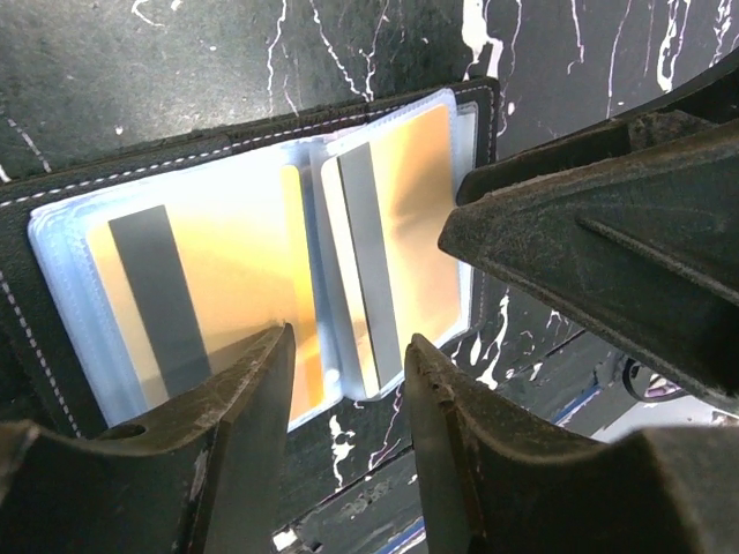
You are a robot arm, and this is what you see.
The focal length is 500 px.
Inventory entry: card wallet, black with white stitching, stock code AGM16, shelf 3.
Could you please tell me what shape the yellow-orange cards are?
The cards are rectangular.
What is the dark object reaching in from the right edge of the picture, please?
A gripper finger
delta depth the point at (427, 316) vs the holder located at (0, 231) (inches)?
roughly 3 inches
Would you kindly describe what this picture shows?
Black gripper fingers are positioned over an open dark wallet with white stitching, which holds yellow-orange cards with grey stripes in clear sleeves, on a black surface with white marbling.
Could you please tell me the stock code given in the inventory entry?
AGM16
